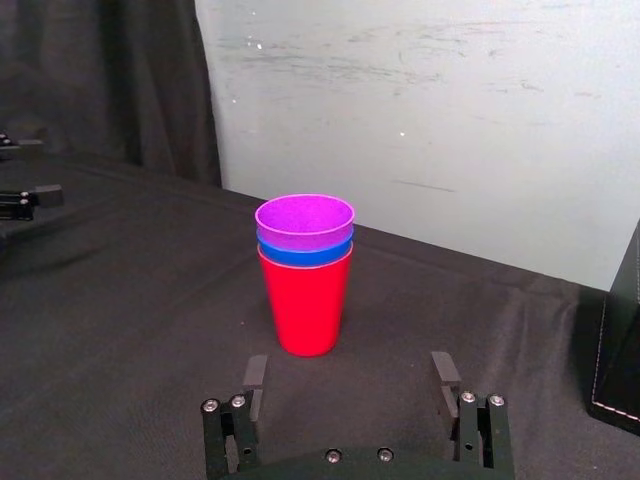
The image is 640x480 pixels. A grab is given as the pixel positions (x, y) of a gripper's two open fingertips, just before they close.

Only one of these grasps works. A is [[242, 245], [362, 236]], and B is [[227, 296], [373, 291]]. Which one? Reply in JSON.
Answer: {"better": "A", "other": "slips"}

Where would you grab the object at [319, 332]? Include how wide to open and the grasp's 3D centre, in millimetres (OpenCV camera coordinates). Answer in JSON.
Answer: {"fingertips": [[242, 254], [368, 250]], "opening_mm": 85, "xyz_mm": [-12, 4, 267]}

